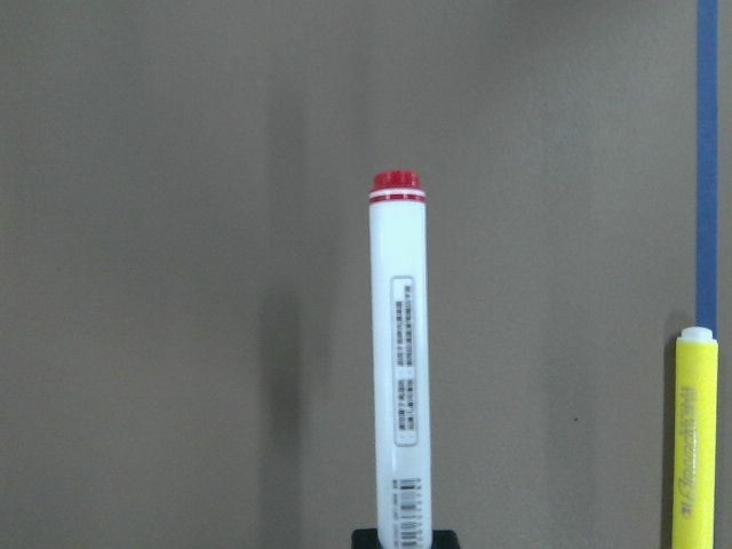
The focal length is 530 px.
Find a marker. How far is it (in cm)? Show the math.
Pixel: (397, 195)
Edge pixels: (375, 360), (428, 359)
Span in pixels = √((428 − 375)² + (360 − 359)²) = 53 px
True span ≈ 1.4 cm
Distance = focal length × true span / span in pixels = 530 × 1.4 / 53 = 14.0 cm
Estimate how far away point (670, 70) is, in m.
0.239
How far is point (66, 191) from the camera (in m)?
0.220
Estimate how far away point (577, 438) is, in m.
0.229
